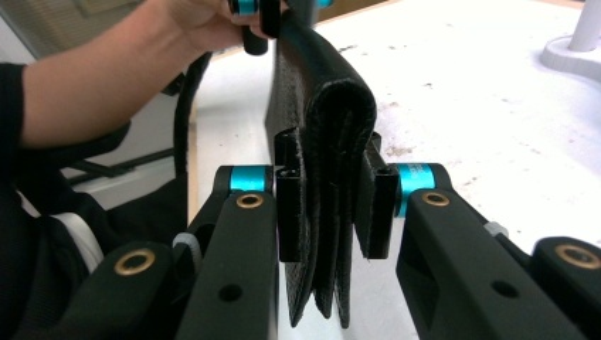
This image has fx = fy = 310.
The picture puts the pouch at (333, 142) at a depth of 0.091 meters.
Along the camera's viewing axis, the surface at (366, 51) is 0.427 meters out.
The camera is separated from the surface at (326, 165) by 0.094 meters.
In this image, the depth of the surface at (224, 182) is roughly 0.092 meters.
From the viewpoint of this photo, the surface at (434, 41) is 0.406 meters away.
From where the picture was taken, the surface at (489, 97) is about 0.290 meters away.
